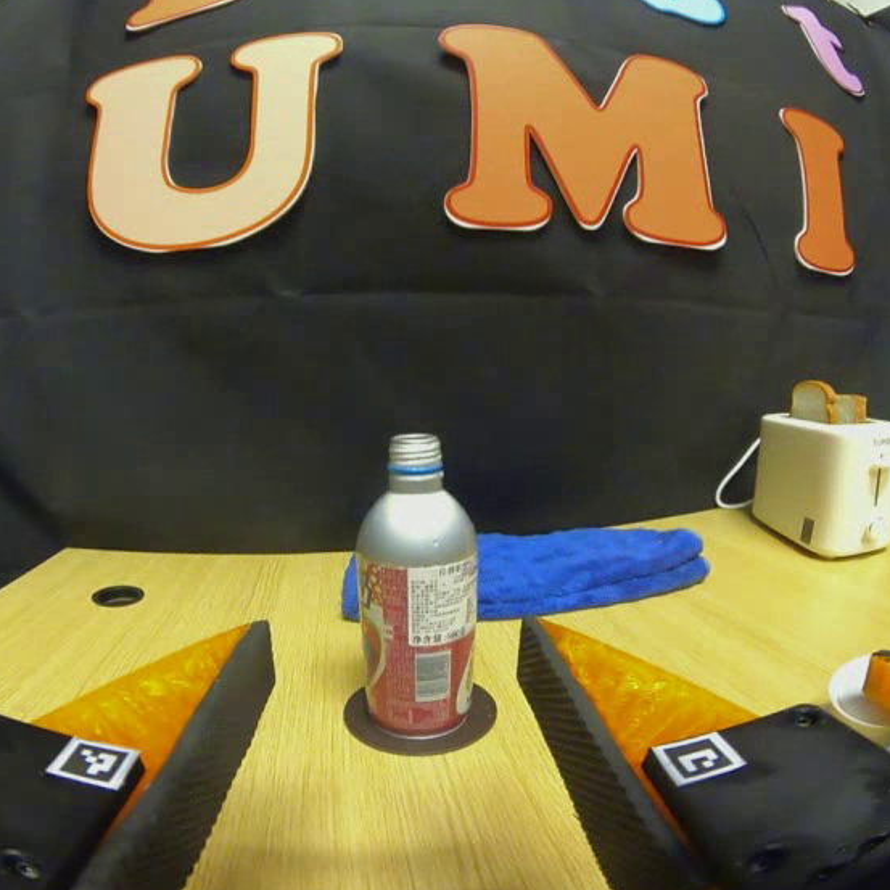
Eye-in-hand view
For my lab report, what is the width of the bottle? No need to be exact.
The true width of the bottle is 49 mm.
Which object, the dark round coaster at (385, 741) or the blue cloth, has more distance to the camera?
Ranking the dark round coaster at (385, 741) and the blue cloth by depth, the farther comes out as the blue cloth.
